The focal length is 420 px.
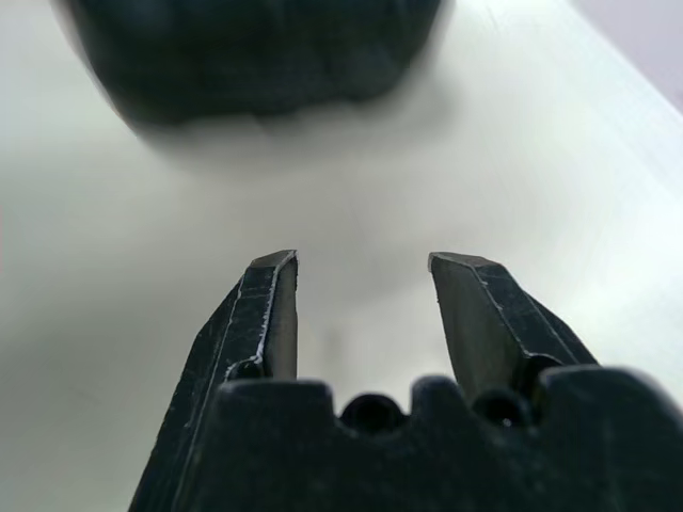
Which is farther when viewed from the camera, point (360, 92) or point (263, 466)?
point (360, 92)

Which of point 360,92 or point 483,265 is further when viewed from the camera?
point 360,92

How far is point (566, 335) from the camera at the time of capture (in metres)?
0.066

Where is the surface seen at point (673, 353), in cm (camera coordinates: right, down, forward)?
(15.0, 4.4, 18.5)

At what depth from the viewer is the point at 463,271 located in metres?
0.083

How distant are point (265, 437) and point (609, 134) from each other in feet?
0.830

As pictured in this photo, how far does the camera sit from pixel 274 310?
7.1 centimetres

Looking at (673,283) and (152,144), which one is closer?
(152,144)

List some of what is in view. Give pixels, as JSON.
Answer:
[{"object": "case", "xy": [256, 54]}]

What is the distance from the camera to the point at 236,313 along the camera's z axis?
0.070 metres

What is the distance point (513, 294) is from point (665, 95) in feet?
0.898

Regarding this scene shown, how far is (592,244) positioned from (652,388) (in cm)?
15.7

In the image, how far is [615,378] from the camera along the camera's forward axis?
0.060 m

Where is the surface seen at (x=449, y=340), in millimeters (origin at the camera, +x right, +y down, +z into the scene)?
(25, 19, 94)

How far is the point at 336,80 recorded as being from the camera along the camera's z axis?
0.550 ft

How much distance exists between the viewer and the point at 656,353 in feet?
0.598

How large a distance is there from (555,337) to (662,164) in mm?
232

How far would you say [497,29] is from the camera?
0.764ft
